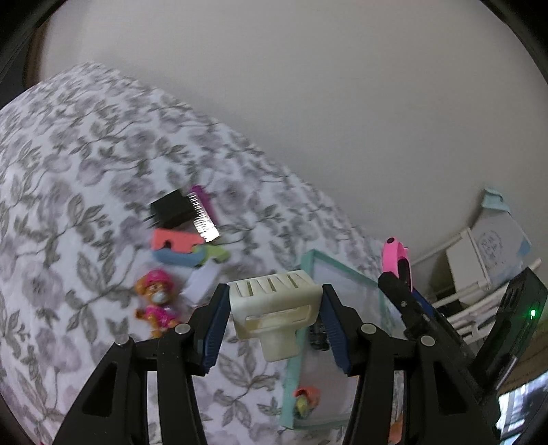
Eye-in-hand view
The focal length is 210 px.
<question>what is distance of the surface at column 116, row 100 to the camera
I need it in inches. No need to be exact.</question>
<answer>12</answer>
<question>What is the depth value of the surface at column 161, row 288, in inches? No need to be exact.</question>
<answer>8</answer>
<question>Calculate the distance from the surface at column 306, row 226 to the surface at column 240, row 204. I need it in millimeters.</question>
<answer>145</answer>
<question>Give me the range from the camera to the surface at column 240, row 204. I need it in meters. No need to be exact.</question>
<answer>0.36</answer>
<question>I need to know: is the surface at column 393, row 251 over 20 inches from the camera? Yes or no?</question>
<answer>No.</answer>
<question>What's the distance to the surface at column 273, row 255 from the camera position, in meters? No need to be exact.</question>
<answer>0.34</answer>
